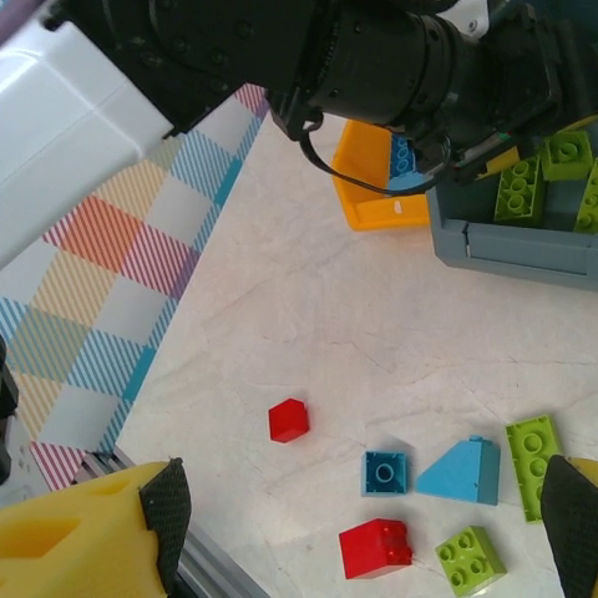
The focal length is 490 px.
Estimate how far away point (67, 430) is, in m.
0.711
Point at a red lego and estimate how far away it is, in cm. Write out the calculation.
Pixel: (375, 548)
Edges: (342, 555), (406, 541)
Apparent span = √((406 − 342)² + (555 − 541)²) = 66 px
Physical span ≈ 4.8 cm
Depth = focal length × physical span / apparent span = 490 × 4.8 / 66 = 35.6 cm
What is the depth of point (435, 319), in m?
0.426
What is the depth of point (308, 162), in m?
0.653
